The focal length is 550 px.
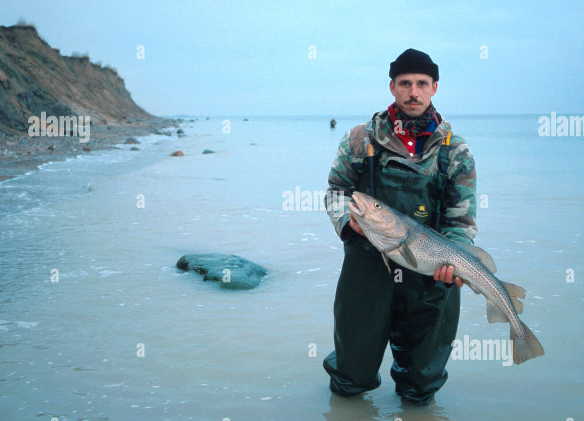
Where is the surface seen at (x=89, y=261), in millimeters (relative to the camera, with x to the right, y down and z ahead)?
(-2704, 684, 7467)

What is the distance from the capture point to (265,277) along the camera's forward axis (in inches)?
277

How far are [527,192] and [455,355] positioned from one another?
11019mm

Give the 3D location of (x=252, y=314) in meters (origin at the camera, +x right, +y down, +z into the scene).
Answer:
(-0.40, 1.08, 5.72)

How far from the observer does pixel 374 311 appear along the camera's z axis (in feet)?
12.3

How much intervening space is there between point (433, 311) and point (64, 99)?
43.3 meters

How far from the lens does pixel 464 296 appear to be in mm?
6288

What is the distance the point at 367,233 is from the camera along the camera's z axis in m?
3.38

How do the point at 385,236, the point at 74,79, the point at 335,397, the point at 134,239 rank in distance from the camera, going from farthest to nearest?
the point at 74,79 > the point at 134,239 > the point at 335,397 > the point at 385,236

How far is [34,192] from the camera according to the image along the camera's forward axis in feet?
41.3

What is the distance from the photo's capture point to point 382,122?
12.4 feet

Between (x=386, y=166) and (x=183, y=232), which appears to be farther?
(x=183, y=232)

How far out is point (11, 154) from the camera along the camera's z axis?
1903 cm

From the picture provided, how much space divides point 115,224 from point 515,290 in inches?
308

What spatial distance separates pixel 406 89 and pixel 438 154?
0.49m

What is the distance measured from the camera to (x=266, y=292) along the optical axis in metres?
6.46

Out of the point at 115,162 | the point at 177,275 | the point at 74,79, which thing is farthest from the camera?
the point at 74,79

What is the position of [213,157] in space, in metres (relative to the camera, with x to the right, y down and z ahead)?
(-3.67, -2.49, 26.18)

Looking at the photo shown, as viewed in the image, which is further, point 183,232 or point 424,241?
point 183,232

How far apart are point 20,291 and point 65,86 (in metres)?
46.5

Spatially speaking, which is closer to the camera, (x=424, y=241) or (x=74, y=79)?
(x=424, y=241)

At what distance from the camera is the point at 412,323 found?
375 cm

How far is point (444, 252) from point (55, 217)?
28.0ft
